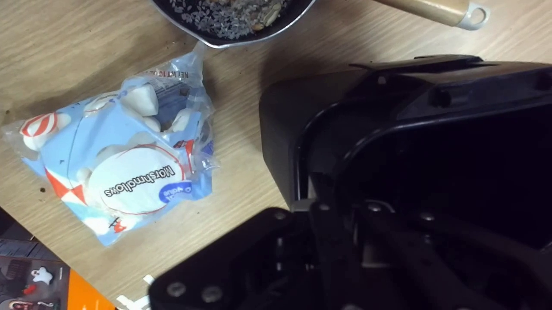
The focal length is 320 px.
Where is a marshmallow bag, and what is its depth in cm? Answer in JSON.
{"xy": [138, 172], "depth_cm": 28.4}
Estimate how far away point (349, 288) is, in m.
0.075
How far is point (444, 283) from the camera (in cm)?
7.7
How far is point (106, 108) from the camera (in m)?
0.277
